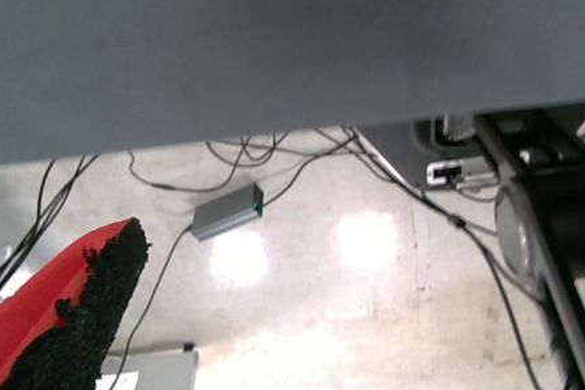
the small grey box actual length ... 0.2 metres
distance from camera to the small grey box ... 1.4 metres
